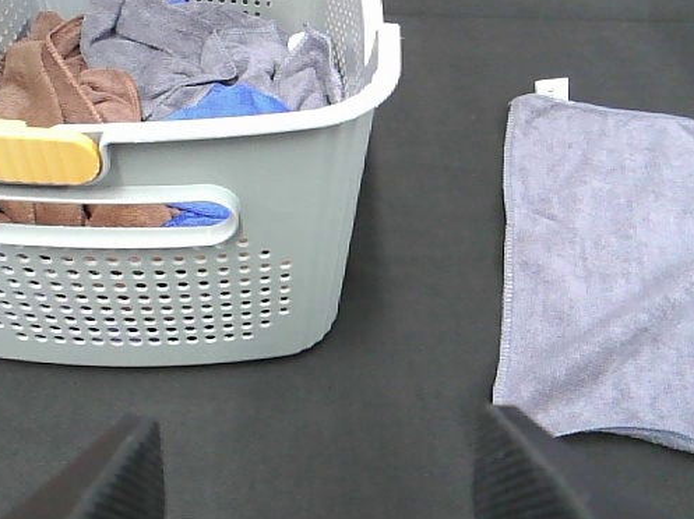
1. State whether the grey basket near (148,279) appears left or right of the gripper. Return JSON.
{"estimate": "left"}
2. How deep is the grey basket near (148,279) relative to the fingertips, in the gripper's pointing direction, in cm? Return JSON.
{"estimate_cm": 20.9}
